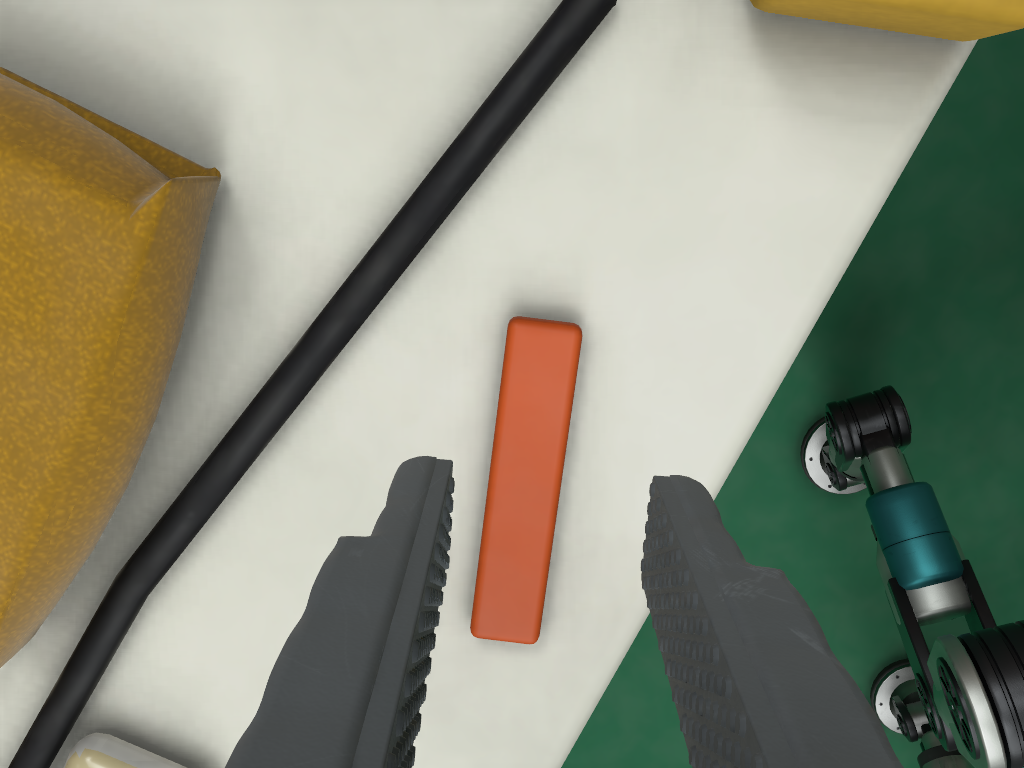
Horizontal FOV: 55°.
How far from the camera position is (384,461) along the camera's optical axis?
410 mm

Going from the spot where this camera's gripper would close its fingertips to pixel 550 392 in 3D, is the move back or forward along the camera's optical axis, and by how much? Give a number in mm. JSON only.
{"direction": "forward", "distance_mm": 183}

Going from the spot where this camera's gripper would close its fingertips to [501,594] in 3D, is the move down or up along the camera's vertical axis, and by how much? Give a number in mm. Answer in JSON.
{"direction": "down", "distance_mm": 60}

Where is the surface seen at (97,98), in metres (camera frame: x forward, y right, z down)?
(0.377, -0.160, -0.110)

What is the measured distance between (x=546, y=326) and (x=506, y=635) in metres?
0.134

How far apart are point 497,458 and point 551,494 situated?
0.088 feet

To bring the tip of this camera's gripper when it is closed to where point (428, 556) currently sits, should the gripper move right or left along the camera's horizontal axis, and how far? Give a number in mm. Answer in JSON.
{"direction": "left", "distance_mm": 21}

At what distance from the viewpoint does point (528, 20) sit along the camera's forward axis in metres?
0.367

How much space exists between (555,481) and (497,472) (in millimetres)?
24

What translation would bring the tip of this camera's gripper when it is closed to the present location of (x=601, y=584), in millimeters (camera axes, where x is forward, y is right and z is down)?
(215, 31, 58)

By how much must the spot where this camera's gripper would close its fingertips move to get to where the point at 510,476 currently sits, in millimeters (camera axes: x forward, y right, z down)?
(191, -8, 9)

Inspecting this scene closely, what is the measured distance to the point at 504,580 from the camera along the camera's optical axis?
408 millimetres

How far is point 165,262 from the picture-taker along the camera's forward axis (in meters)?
0.342

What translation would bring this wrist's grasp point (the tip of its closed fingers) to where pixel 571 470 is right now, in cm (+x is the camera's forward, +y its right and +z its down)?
(20.3, 1.7, 0.8)

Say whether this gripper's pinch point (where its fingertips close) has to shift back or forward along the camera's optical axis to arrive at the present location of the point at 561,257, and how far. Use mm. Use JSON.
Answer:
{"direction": "forward", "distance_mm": 182}

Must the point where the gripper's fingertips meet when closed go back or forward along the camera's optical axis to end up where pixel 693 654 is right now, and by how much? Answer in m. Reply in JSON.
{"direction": "back", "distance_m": 0.058}

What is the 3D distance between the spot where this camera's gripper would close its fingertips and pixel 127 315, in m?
0.201

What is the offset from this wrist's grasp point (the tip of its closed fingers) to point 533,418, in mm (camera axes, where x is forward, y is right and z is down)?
(185, 1, -15)

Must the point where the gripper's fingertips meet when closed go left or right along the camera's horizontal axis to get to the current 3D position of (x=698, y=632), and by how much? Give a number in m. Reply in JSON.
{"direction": "right", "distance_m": 0.020}

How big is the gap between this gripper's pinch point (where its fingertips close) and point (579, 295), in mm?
197
